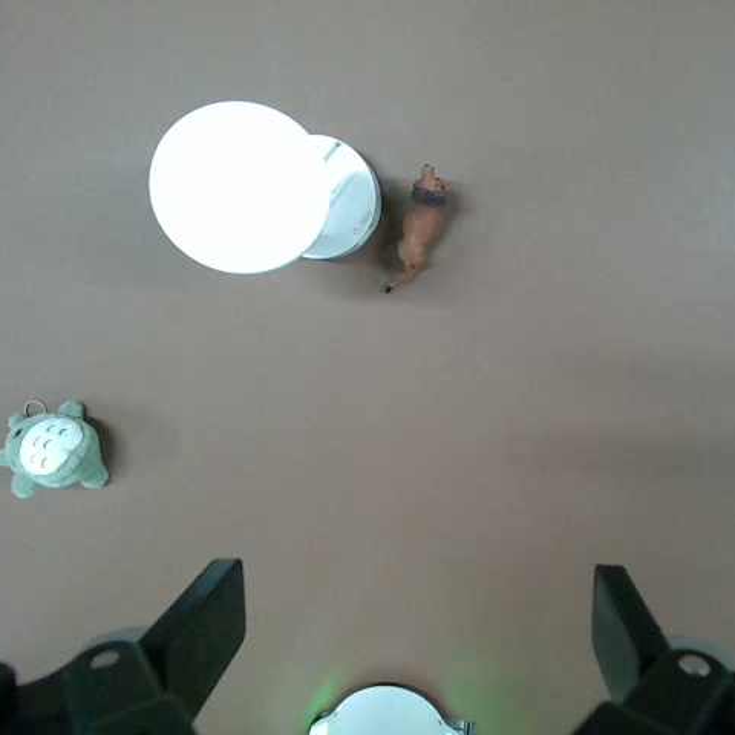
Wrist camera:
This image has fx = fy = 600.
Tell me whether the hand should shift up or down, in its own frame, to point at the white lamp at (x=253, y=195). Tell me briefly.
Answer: It's up.
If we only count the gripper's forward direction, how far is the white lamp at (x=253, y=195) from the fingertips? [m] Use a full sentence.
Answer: Counting only the direction the gripper points, the white lamp at (x=253, y=195) is ahead of the jaw tips by 0.246 m.
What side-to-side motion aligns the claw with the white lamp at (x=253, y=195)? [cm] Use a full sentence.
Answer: The TCP must translate sideways to align with the white lamp at (x=253, y=195), by 12.6 cm left.
